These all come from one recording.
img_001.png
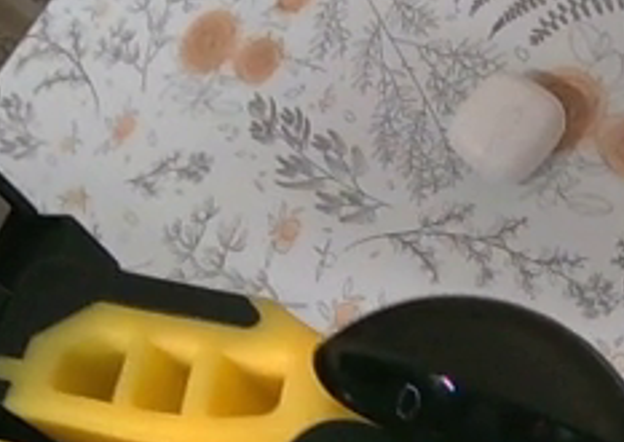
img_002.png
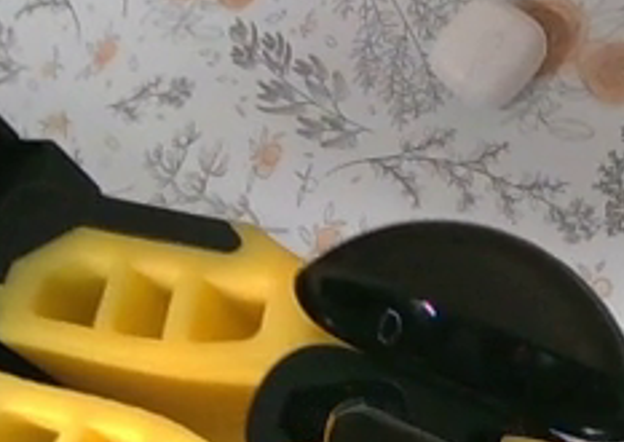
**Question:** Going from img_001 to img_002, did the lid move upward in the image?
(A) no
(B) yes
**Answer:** B

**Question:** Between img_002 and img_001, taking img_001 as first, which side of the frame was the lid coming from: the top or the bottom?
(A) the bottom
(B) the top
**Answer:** A

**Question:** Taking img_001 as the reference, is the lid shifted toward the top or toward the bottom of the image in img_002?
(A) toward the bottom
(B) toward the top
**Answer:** B

